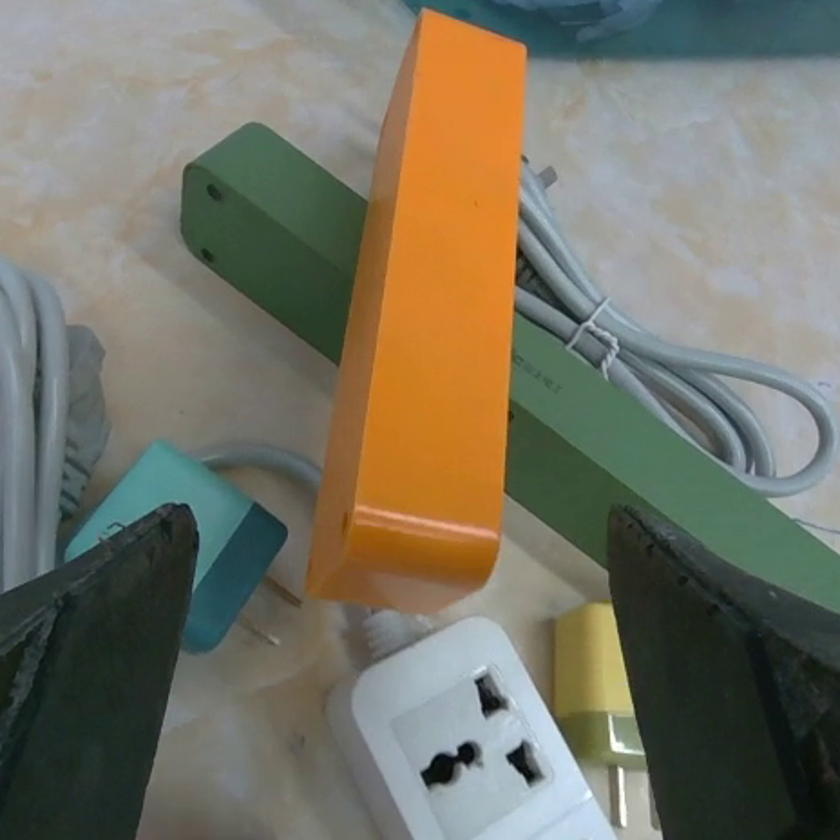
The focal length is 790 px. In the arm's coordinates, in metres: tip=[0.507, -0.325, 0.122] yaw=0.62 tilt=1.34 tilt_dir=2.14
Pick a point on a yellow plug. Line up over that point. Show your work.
Yellow plug: at (601, 699)
Spot straight below the gripper: (396, 530)
Offset right in the image ~ 0.073 m
Offset up in the image ~ -0.020 m
Image right, in the arm's axes = (cos(yaw), sin(yaw)) = (cos(0.62), sin(0.62)) = (0.814, 0.581)
Image up, in the arm's axes = (-sin(yaw), cos(yaw)) = (-0.581, 0.814)
Move = offset right * image right + offset up * image up = 0.073 * (0.814, 0.581) + (-0.020) * (-0.581, 0.814) = (0.071, 0.026) m
Target = tip + move = (0.507, -0.325) + (0.071, 0.026) = (0.578, -0.299) m
Distance to move = sqrt(0.071**2 + 0.026**2) = 0.076 m
Lined up before the move (within 0.02 m)? 0.076 >= 0.02, so no
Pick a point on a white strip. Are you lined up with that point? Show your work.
White strip: at (469, 741)
Spot straight below the gripper: (396, 530)
Offset right in the image ~ 0.033 m
Offset up in the image ~ -0.032 m
Image right, in the arm's axes = (cos(yaw), sin(yaw)) = (cos(0.62), sin(0.62)) = (0.814, 0.581)
Image up, in the arm's axes = (-sin(yaw), cos(yaw)) = (-0.581, 0.814)
Move = offset right * image right + offset up * image up = 0.033 * (0.814, 0.581) + (-0.032) * (-0.581, 0.814) = (0.045, -0.007) m
Target = tip + move = (0.507, -0.325) + (0.045, -0.007) = (0.552, -0.332) m
Distance to move = sqrt(0.045**2 + (-0.007)**2) = 0.046 m
Lined up (within 0.02 m)? 0.046 >= 0.02, so no
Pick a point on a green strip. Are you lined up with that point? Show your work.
Green strip: at (632, 482)
Spot straight below the gripper: (396, 530)
Offset right in the image ~ 0.079 m
Offset up in the image ~ 0.037 m
Image right, in the arm's axes = (cos(yaw), sin(yaw)) = (cos(0.62), sin(0.62)) = (0.814, 0.581)
Image up, in the arm's axes = (-sin(yaw), cos(yaw)) = (-0.581, 0.814)
Move = offset right * image right + offset up * image up = 0.079 * (0.814, 0.581) + 0.037 * (-0.581, 0.814) = (0.043, 0.076) m
Target = tip + move = (0.507, -0.325) + (0.043, 0.076) = (0.550, -0.249) m
Distance to move = sqrt(0.043**2 + 0.076**2) = 0.087 m
Lined up (within 0.02 m)? 0.087 >= 0.02, so no
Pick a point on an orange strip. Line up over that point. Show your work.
Orange strip: at (433, 337)
Spot straight below the gripper: (396, 530)
Offset right in the image ~ 0.007 m
Offset up in the image ~ 0.043 m
Image right, in the arm's axes = (cos(yaw), sin(yaw)) = (cos(0.62), sin(0.62)) = (0.814, 0.581)
Image up, in the arm's axes = (-sin(yaw), cos(yaw)) = (-0.581, 0.814)
Move = offset right * image right + offset up * image up = 0.007 * (0.814, 0.581) + 0.043 * (-0.581, 0.814) = (-0.019, 0.039) m
Target = tip + move = (0.507, -0.325) + (-0.019, 0.039) = (0.488, -0.286) m
Distance to move = sqrt((-0.019)**2 + 0.039**2) = 0.043 m
Lined up before the move (within 0.02 m)? 0.043 >= 0.02, so no
